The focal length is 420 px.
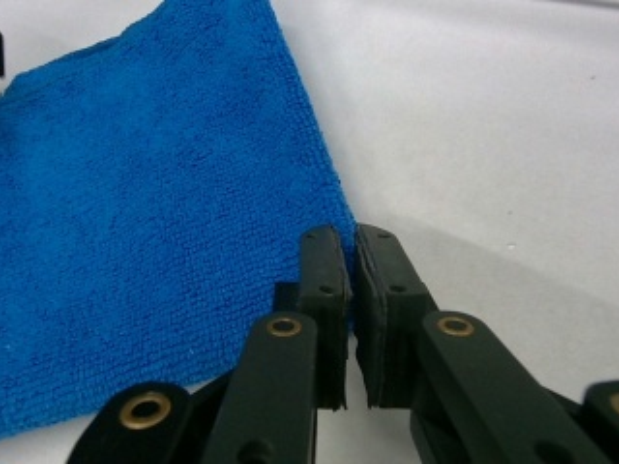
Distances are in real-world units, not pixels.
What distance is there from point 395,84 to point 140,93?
0.101 m

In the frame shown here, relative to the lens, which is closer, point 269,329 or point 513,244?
point 269,329

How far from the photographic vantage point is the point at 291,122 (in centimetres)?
12.9

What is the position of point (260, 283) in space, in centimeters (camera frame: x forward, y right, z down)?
(10.1, -1.2, 1.2)

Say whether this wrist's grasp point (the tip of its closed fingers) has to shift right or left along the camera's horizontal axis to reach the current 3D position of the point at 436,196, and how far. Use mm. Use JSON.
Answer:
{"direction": "right", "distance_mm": 29}

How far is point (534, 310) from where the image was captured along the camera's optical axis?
102 mm

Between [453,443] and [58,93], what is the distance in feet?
0.657

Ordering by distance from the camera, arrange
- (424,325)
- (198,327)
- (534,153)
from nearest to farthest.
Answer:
(424,325) < (198,327) < (534,153)

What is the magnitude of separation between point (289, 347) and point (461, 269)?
0.065 meters

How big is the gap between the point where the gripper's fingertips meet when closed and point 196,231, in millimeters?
43

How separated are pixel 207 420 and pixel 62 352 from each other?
0.067m

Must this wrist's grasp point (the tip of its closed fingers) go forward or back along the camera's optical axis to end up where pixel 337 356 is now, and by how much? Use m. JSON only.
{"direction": "back", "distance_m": 0.037}

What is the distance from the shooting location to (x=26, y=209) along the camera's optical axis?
157 millimetres

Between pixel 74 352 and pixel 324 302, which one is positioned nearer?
pixel 324 302

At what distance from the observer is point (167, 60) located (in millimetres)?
171

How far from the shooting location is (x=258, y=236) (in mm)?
111

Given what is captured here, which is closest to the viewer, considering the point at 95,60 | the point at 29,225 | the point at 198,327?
the point at 198,327

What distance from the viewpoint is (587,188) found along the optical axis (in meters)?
0.111

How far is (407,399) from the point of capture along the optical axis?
3.01 inches

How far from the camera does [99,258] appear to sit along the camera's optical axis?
0.424 feet

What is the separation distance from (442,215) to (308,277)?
57mm

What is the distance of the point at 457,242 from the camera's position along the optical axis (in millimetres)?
115

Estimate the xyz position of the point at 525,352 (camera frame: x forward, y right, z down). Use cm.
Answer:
(9.8, 5.1, 2.8)

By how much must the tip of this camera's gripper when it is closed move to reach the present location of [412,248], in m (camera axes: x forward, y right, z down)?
(0.006, 0.020, -0.002)

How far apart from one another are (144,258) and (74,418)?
0.148 ft

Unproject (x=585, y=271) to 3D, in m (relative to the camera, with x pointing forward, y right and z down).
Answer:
(0.102, 0.067, 0.010)

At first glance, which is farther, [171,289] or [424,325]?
[171,289]
